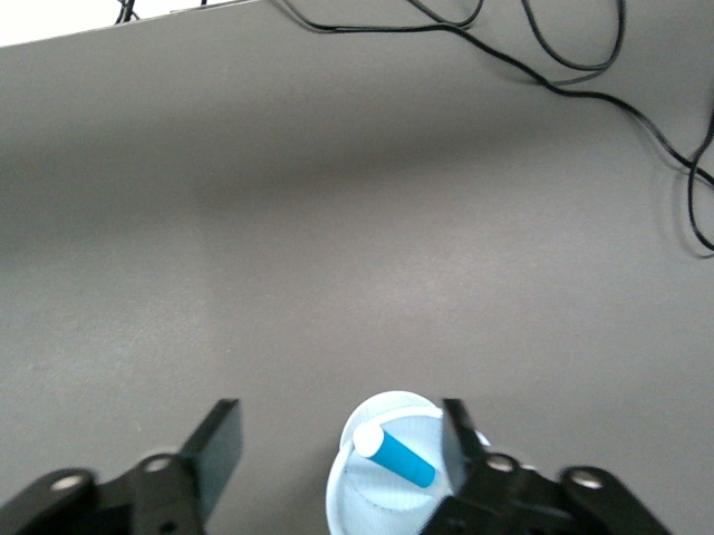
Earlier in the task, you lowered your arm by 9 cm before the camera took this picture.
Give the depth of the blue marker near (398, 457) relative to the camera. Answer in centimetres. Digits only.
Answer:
22.6
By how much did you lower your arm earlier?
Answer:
I lowered my arm by 9 cm.
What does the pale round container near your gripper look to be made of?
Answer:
Probably plastic
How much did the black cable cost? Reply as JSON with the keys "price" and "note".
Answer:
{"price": null, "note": "The price of the cable can't be told from the photo."}
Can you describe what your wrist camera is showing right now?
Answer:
Two black gripper fingers reach over a plain grey surface, with a pale container holding a blue and white cylindrical object near the right finger and black cables running across the top right.
